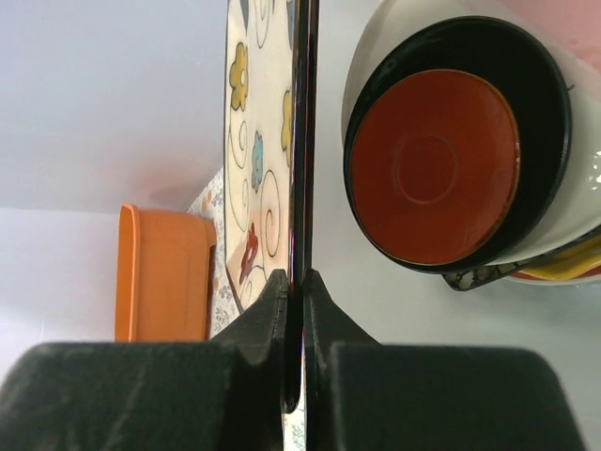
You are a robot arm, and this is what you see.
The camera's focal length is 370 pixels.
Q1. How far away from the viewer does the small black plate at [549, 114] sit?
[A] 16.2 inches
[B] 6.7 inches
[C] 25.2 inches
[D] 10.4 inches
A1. [B]

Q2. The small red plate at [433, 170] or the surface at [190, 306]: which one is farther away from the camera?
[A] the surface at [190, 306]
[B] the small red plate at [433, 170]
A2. [A]

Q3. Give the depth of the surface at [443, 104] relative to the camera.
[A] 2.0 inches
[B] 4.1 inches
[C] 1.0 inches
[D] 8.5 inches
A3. [D]

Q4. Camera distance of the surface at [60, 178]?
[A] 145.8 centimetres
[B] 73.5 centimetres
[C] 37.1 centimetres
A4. [B]

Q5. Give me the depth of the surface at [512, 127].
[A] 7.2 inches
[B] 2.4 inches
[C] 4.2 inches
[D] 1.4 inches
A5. [A]

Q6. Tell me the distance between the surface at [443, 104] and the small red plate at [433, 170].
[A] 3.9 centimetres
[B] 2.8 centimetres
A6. [A]

